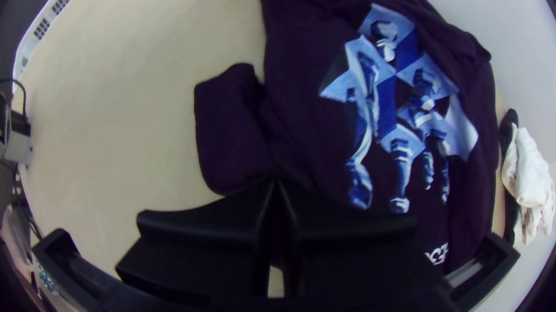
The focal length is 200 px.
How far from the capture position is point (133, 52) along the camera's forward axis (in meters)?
0.163

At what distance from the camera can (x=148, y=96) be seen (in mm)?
155

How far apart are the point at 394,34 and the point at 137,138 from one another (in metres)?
0.259

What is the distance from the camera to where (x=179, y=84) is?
16.0 centimetres

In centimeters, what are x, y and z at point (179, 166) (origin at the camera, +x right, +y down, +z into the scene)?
(-8.0, 2.8, 14.5)

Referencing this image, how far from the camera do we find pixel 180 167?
14.5 centimetres

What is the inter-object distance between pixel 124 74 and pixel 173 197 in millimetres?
140

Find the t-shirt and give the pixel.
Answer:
(300, 115)

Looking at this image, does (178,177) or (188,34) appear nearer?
(178,177)

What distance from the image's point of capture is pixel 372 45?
0.166 meters

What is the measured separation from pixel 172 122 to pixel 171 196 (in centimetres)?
6.2

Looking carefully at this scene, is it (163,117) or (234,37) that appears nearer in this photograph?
(163,117)

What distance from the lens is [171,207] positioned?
13.7cm

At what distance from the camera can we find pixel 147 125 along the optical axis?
0.490ft

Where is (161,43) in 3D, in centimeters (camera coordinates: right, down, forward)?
(-12.3, -9.4, 16.8)

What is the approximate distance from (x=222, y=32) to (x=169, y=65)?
6.2 centimetres

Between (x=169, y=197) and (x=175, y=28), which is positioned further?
(x=175, y=28)

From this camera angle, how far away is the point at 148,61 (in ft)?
0.533
